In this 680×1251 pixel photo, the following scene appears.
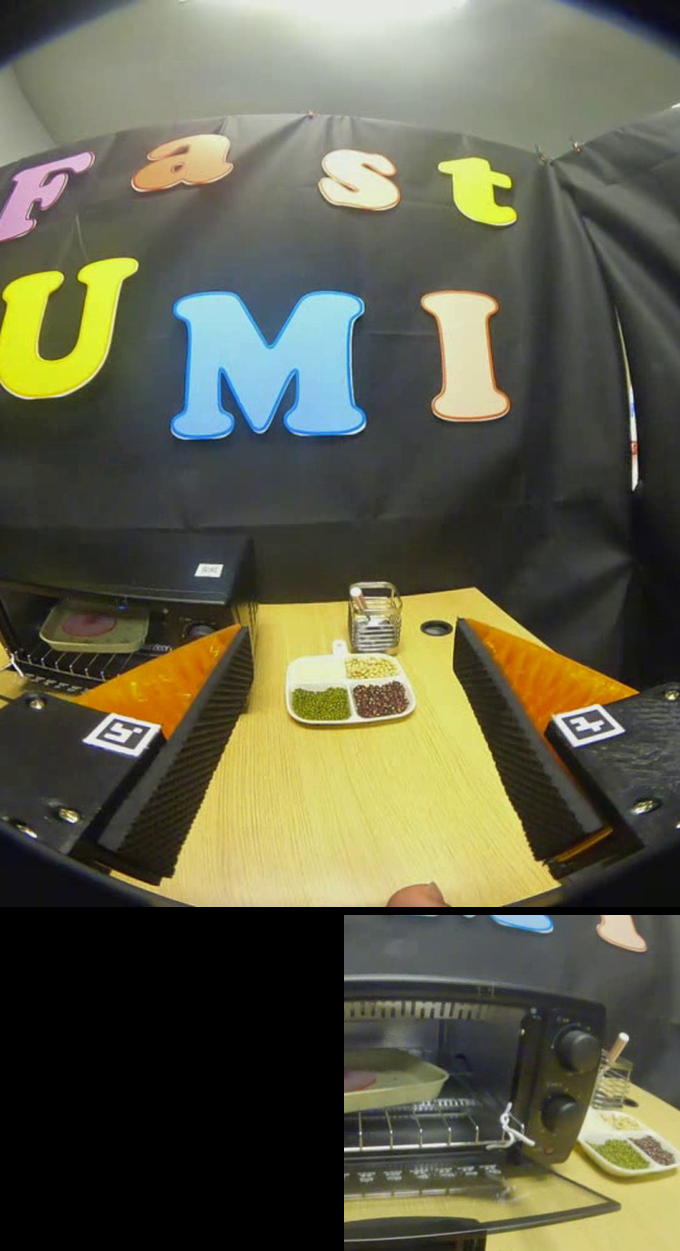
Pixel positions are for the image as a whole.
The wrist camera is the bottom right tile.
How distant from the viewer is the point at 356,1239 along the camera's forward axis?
109 millimetres

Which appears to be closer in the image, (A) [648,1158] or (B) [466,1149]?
(B) [466,1149]

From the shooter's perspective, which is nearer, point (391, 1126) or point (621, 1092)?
point (391, 1126)

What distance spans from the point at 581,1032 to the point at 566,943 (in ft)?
1.668

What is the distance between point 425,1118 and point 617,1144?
0.245 m

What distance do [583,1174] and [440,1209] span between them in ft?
0.567

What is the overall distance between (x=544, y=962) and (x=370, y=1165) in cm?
57.4

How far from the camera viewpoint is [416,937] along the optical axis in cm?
51.5

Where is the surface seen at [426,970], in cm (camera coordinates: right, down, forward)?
(-12.9, -23.0, 53.7)

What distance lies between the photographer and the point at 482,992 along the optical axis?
0.229 meters

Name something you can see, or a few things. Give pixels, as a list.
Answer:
- open oven [390, 1079]

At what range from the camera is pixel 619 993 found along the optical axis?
2.489 ft

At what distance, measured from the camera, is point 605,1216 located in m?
0.279

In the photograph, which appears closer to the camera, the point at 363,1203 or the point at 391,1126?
the point at 363,1203

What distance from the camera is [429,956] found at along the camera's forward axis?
1.752 ft

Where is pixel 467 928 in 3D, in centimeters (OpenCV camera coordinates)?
(-4.7, -33.1, 55.5)

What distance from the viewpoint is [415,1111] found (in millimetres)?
332

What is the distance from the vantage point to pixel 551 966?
655 millimetres
